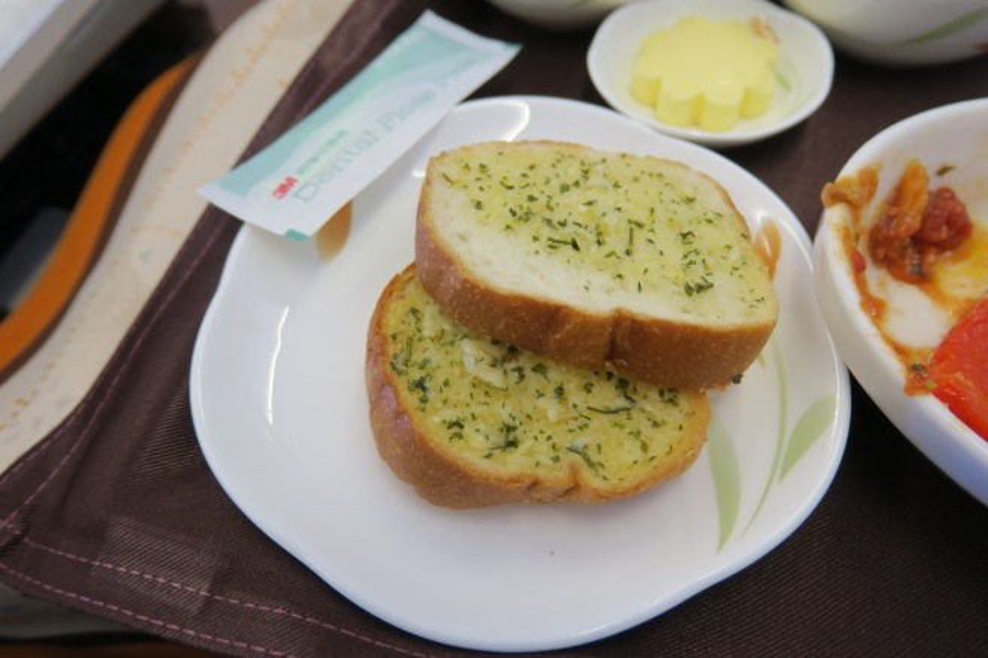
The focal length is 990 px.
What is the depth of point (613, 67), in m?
0.311
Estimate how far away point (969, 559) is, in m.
0.228
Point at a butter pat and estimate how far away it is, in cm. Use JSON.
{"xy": [705, 73], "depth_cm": 29.7}
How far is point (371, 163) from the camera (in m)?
0.278
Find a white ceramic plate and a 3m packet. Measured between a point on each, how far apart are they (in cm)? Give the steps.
White ceramic plate: at (499, 550), depth ≈ 22.8 cm
3m packet: at (359, 128), depth ≈ 28.6 cm
Gap in the image plane ≈ 11.7 cm
Depth gap = 28.6 - 22.8 = 5.8 cm
Distance = sqrt(gap in the image plane^2 + depth gap^2) = sqrt(11.7^2 + 5.8^2) = 13.1 cm
